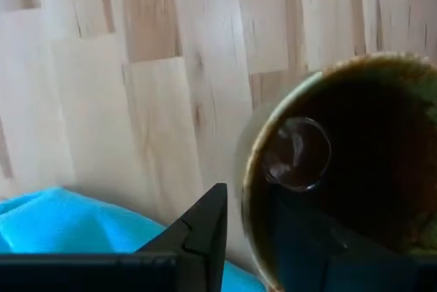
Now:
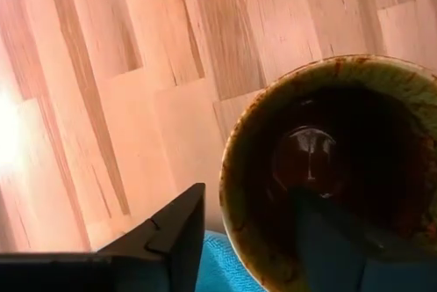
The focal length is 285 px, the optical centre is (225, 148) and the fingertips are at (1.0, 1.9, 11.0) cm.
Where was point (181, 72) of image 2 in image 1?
[87, 22]
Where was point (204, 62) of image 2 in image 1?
[115, 13]
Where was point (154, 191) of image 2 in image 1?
[45, 155]
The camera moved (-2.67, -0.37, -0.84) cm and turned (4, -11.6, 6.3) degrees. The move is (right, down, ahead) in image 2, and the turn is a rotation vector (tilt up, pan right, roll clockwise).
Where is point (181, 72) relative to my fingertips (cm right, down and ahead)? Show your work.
Same point in image 1: (87, 22)
Lens distortion: small
Without the rotation = (87, 22) rotated by (-4, 11.6, -6.3) degrees = (145, 65)
Disparity in x = 145 − 181 = -36 px
Pixels from centre = 145 − 225 = -80 px
Depth = (focal length × move right − pixels from centre × move ahead) ÷ disparity = (285 × (-2.67) − (-80) × (-0.84)) ÷ (-36) = (-760.95 − 67.2) ÷ (-36) = -828.15 ÷ (-36) = 23.0 cm
Right of the camera = (x − centre x) × depth ÷ focal length = (181 − 225) × 23.0 ÷ 285 = -3.6 cm
Down from the camera = (y − centre y) × depth ÷ focal length = (72 − 148) × 23.0 ÷ 285 = -6.1 cm
From the fingertips = (right, down, depth) − fingertips = (-3.6, -6.1, 23.0) − (1.0, 1.9, 11.0) = (-4.6, -8.0, 12.0) cm
If I closed now, would that point be between the fingertips? no
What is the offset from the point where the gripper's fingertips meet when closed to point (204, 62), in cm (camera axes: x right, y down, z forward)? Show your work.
Same point in image 1: (115, 13)
Lens distortion: small
Without the rotation = (115, 13) rotated by (-4, 11.6, -6.3) degrees = (168, 52)
Disparity in x = 168 − 204 = -36 px
Pixels from centre = 168 − 225 = -57 px
Depth = (focal length × move right − pixels from centre × move ahead) ÷ disparity = (285 × (-2.67) − (-57) × (-0.84)) ÷ (-36) = (-760.95 − 47.88) ÷ (-36) = -808.83 ÷ (-36) = 22.5 cm
Right of the camera = (x − centre x) × depth ÷ focal length = (204 − 225) × 22.5 ÷ 285 = -1.7 cm
Down from the camera = (y − centre y) × depth ÷ focal length = (62 − 148) × 22.5 ÷ 285 = -6.8 cm
From the fingertips = (right, down, depth) − fingertips = (-1.7, -6.8, 22.5) − (1.0, 1.9, 11.0) = (-2.7, -8.7, 11.5) cm
If I closed now, would that point be between the fingertips? no
